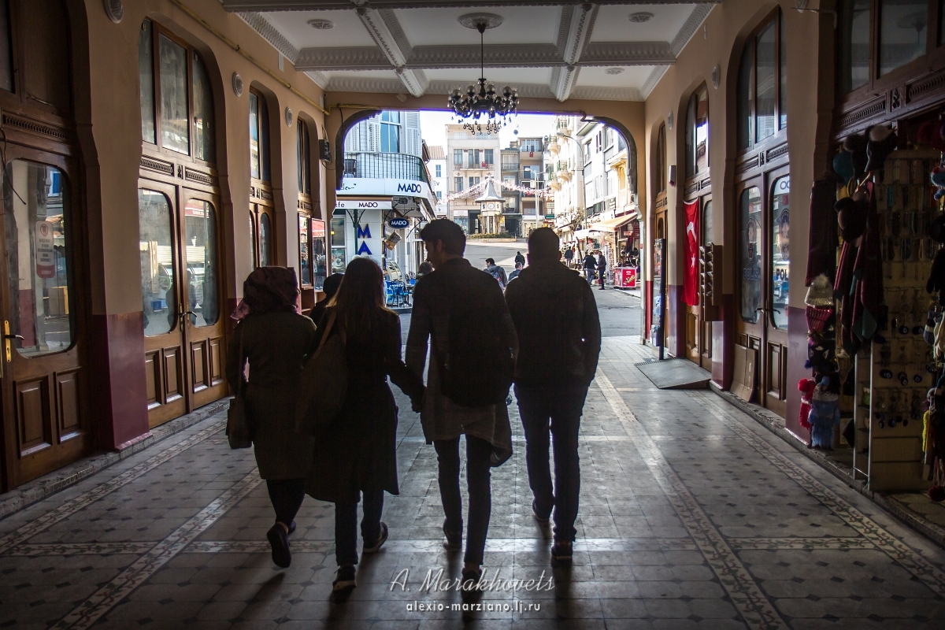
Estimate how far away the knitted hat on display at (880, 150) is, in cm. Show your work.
Edges: (880, 124), (878, 168)
Physical span ≈ 26.8 cm
Span in pixels = sqrt((880 - 878)^2 + (168 - 124)^2) = 44 px
Focal length ≈ 700 px
Depth = focal length * physical span / span in pixels = 700 * 26.8 / 44 = 426.4 cm
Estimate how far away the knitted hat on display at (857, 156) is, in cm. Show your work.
Edges: (856, 133), (855, 177)
Physical span ≈ 28.4 cm
Span in pixels = sqrt((856 - 855)^2 + (177 - 133)^2) = 44 px
Depth = focal length * physical span / span in pixels = 700 * 28.4 / 44 = 451.8 cm
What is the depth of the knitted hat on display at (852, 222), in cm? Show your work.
Edges: (850, 197), (850, 241)
Physical span ≈ 27.6 cm
Span in pixels = 241 - 197 = 44 px
Depth = focal length * physical span / span in pixels = 700 * 27.6 / 44 = 439.1 cm
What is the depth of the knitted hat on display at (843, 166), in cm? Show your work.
Edges: (840, 151), (847, 183)
Physical span ≈ 21.9 cm
Span in pixels = sqrt((847 - 840)^2 + (183 - 151)^2) = 33 px
Depth = focal length * physical span / span in pixels = 700 * 21.9 / 33 = 464.5 cm
